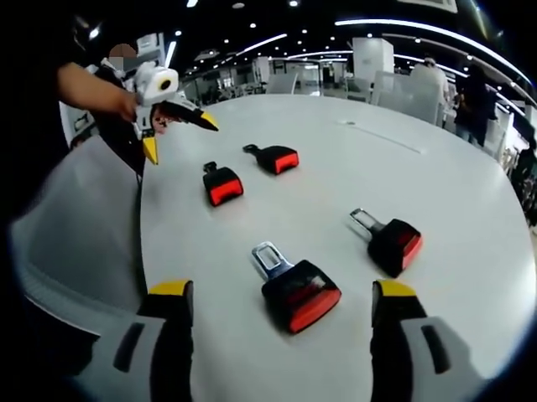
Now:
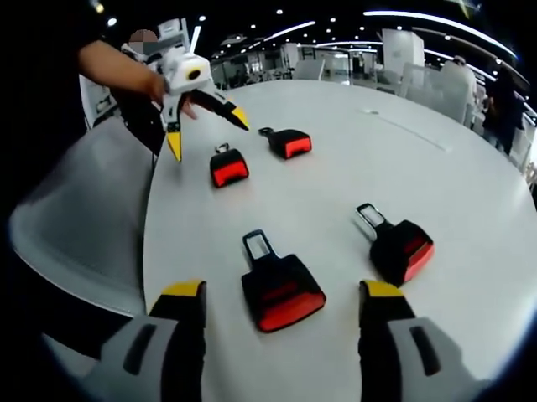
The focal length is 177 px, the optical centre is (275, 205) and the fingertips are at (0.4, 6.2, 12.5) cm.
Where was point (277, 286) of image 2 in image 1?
[298, 289]
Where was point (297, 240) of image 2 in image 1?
[301, 248]
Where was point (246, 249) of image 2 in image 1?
[257, 261]
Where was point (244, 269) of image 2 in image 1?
[259, 280]
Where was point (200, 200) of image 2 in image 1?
[199, 220]
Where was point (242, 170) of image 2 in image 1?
[237, 188]
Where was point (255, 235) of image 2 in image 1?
[263, 248]
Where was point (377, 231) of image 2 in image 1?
[372, 232]
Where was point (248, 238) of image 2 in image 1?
[257, 251]
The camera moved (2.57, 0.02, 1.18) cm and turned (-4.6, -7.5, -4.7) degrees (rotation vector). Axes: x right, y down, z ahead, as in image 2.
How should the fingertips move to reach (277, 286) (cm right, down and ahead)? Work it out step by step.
In image 1: (298, 289)
Lens distortion: small
Corrected for the turn = (298, 289) rotated by (4.6, 7.5, 4.7) degrees = (314, 276)
Shift in x = 314 - 277 = 37 px
Pixels from centre = 314 - 275 = 39 px
Depth = (focal length * move right - pixels from centre * move ahead) / shift = (177 * 2.57 - 39 * 1.18) / 37 = (454.89 - 46.02) / 37 = 408.87 / 37 = 11.1 cm
Right of the camera ≈ 0.1 cm
Down from the camera ≈ 5.5 cm
From the fingertips = (right, down, depth) - fingertips = (0.1, 5.5, 11.1) - (0.4, 6.2, 12.5) = (-0.3, -0.7, -1.4) cm
Between the fingers? yes
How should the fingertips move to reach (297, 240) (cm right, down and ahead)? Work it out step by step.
In image 1: (301, 248)
Lens distortion: small
Corrected for the turn = (301, 248) rotated by (4.6, 7.5, 4.7) degrees = (321, 237)
Shift in x = 321 - 297 = 24 px
Pixels from centre = 321 - 275 = 46 px
Depth = (focal length * move right - pixels from centre * move ahead) / shift = (177 * 2.57 - 46 * 1.18) / 24 = (454.89 - 54.28) / 24 = 400.61 / 24 = 16.7 cm
Right of the camera = (x - centre x) * depth / focal length = (297 - 275) * 16.7 / 177 = 2.1 cm
Down from the camera = (y - centre y) * depth / focal length = (240 - 205) * 16.7 / 177 = 3.3 cm
From the fingertips = (right, down, depth) - fingertips = (2.1, 3.3, 16.7) - (0.4, 6.2, 12.5) = (1.7, -2.9, 4.2) cm
Between the fingers? no
